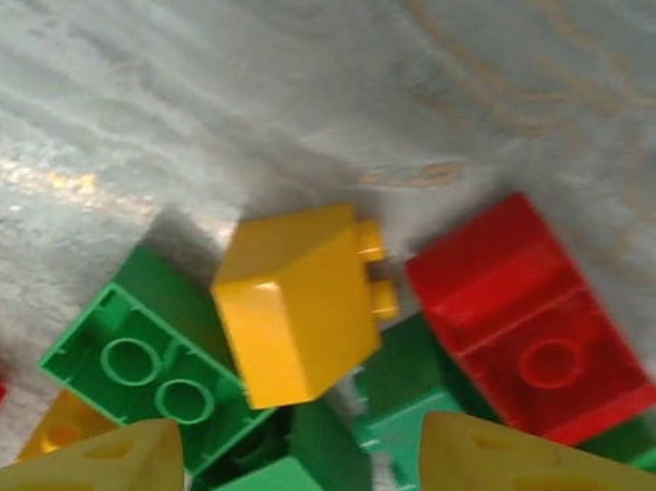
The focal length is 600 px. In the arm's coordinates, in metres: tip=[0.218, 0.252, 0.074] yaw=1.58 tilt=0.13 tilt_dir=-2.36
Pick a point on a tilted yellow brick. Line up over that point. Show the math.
Tilted yellow brick: pixel (294, 301)
Spot straight below the gripper: (314, 338)
Offset right in the image: about -0.004 m
Offset up in the image: about 0.009 m
Image right, in the arm's axes = (cos(yaw), sin(yaw)) = (cos(1.58), sin(1.58)) = (-0.009, 1.000)
Image up, in the arm's axes = (-sin(yaw), cos(yaw)) = (-1.000, -0.009)
Move = offset right * image right + offset up * image up = -0.004 * (-0.009, 1.000) + 0.009 * (-1.000, -0.009) = (-0.009, -0.004) m
Goal = tip + move = (0.218, 0.252) + (-0.009, -0.004) = (0.209, 0.248) m
Distance to move = sqrt((-0.009)^2 + (-0.004)^2) = 0.010 m
Already lined up (within 0.02 m)? 0.010 < 0.02, so yes
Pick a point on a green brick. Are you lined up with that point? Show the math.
Green brick: pixel (143, 364)
Spot straight below the gripper: (314, 338)
Offset right in the image: about -0.042 m
Offset up in the image: about -0.016 m
Image right, in the arm's axes = (cos(yaw), sin(yaw)) = (cos(1.58), sin(1.58)) = (-0.009, 1.000)
Image up, in the arm's axes = (-sin(yaw), cos(yaw)) = (-1.000, -0.009)
Move = offset right * image right + offset up * image up = -0.042 * (-0.009, 1.000) + (-0.016) * (-1.000, -0.009) = (0.016, -0.042) m
Goal = tip + move = (0.218, 0.252) + (0.016, -0.042) = (0.234, 0.210) m
Distance to move = sqrt(0.016^2 + (-0.042)^2) = 0.045 m
Lined up (within 0.02 m)? 0.045 >= 0.02, so no
